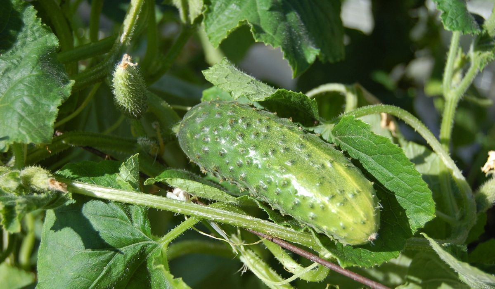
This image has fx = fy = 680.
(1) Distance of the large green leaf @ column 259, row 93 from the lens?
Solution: 327 mm.
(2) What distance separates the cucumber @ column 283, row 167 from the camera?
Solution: 299 mm.
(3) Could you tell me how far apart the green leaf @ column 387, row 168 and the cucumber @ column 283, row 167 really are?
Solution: 49 mm.
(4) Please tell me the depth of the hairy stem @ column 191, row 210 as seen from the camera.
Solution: 310 mm.
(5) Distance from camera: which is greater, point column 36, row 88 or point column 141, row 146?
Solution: Point column 141, row 146.
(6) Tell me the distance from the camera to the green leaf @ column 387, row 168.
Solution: 309 mm.
